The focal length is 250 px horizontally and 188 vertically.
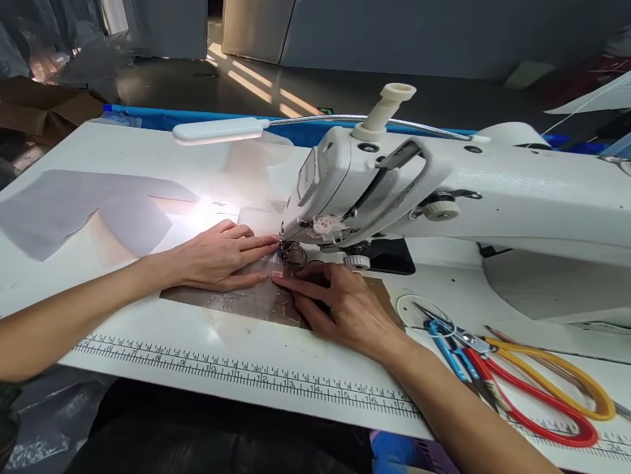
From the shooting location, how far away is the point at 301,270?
1.093 ft

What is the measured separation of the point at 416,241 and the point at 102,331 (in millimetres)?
459

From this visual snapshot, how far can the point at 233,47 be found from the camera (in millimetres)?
3002

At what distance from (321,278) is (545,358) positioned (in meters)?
0.242

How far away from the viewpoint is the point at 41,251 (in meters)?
0.227

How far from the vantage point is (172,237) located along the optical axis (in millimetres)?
312

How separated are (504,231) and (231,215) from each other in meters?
0.278

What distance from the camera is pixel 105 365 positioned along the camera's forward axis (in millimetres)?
202

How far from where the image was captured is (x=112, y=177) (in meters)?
0.328

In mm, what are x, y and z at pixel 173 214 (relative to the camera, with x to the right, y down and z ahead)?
(-203, -43, 334)

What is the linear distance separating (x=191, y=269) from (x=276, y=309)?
11.9 centimetres

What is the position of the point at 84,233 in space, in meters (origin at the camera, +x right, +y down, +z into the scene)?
(-0.306, -0.003, 0.264)

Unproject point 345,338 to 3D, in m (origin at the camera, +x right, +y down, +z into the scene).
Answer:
(0.023, 0.132, 0.290)

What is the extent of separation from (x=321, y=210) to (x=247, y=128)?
0.395ft

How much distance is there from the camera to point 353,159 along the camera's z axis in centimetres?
17.4

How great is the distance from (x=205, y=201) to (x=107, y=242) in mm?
168

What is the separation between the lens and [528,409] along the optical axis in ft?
1.166

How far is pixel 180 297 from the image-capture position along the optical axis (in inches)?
10.68
